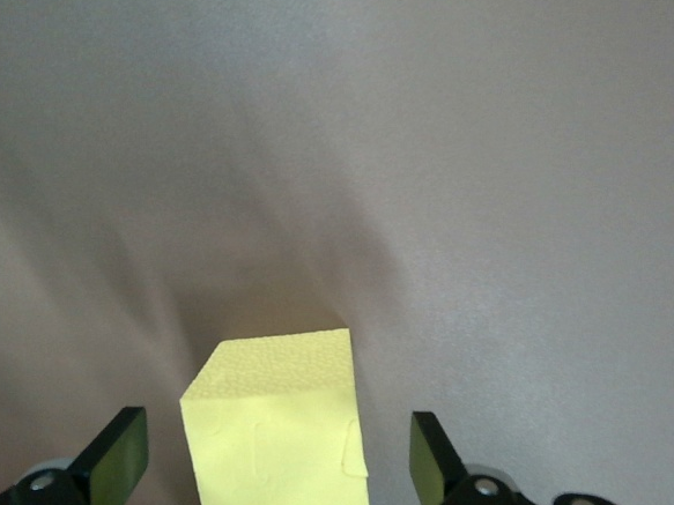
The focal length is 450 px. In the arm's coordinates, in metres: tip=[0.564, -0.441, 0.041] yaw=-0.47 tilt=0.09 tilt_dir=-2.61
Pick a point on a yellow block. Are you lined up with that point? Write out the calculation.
Yellow block: pixel (279, 432)
Going straight down, the gripper lands at: (279, 434)
Gap right in the picture: about 0.001 m
Gap up in the picture: about 0.009 m
Picture right, in the arm's axes = (cos(yaw), sin(yaw)) = (cos(-0.47), sin(-0.47)) = (0.892, -0.453)
Picture up, in the arm's axes = (-sin(yaw), cos(yaw)) = (0.453, 0.892)
Move = gap right * picture right + gap up * picture up = 0.001 * (0.892, -0.453) + 0.009 * (0.453, 0.892) = (0.005, 0.008) m
Target = tip + move = (0.564, -0.441) + (0.005, 0.008) = (0.569, -0.433) m
Length of the move = sqrt(0.005^2 + 0.008^2) = 0.009 m
Lined up (within 0.02 m)? 0.009 < 0.02, so yes
